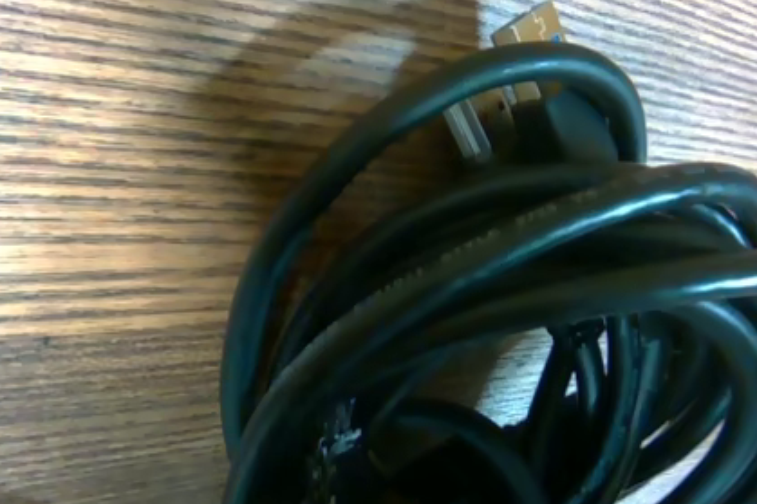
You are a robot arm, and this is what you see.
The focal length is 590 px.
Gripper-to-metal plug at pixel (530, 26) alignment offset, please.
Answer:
right 3.6 cm; up 6.4 cm
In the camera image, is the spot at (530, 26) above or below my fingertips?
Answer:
above
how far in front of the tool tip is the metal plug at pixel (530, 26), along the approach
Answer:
approx. 3.8 cm
